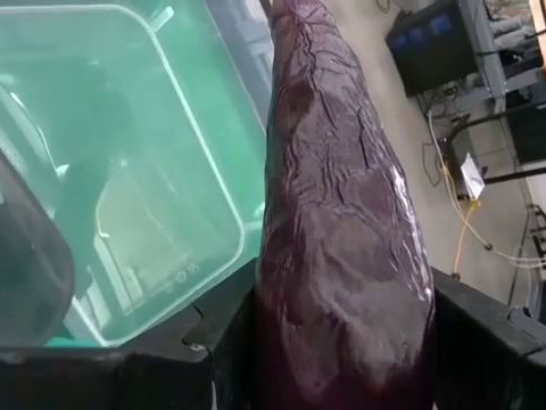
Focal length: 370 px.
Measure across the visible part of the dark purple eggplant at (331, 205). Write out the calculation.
Actual span ≈ 3.4 cm
Edges: (265, 205), (412, 205)
Apparent span = 412 − 265 = 147 px
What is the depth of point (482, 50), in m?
2.421
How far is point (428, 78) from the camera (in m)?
2.692
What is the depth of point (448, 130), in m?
3.305
